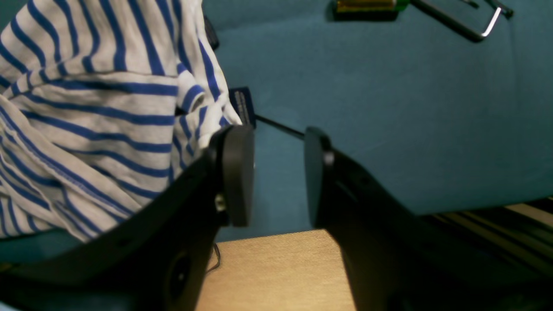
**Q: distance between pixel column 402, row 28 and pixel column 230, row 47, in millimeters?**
130 millimeters

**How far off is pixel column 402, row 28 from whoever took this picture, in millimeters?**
Approximately 178 millimeters.

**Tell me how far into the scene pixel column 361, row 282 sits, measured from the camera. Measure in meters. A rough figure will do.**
I'd say 0.07 meters.

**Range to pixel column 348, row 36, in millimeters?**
The depth is 178 millimeters.

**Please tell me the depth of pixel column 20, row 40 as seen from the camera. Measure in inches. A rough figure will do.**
I'd say 6 inches.

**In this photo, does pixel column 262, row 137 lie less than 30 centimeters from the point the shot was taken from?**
yes

